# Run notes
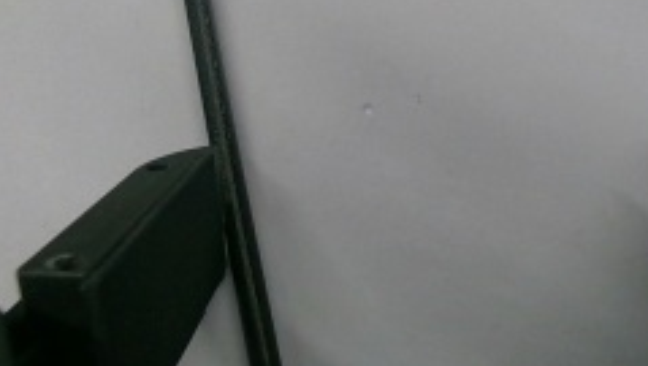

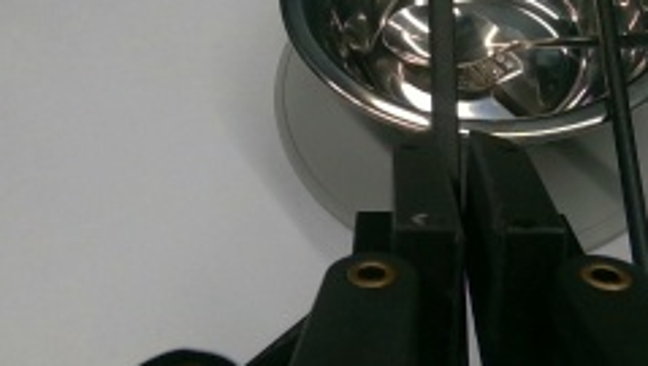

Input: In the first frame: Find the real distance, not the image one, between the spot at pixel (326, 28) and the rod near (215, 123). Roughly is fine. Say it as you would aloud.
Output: Three centimetres
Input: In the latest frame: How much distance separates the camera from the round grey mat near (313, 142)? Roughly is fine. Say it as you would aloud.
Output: Twenty-two centimetres
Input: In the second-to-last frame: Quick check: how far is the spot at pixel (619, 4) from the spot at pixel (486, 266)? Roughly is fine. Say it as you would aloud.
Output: Six centimetres
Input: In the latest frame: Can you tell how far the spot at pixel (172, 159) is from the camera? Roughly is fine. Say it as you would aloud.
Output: Twenty-three centimetres
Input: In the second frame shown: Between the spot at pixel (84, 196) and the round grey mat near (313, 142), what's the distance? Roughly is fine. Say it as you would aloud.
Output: Eight centimetres
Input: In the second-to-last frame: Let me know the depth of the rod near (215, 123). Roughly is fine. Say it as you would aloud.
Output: Twelve centimetres
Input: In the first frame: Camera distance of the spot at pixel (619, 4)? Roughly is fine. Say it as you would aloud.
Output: Twelve centimetres
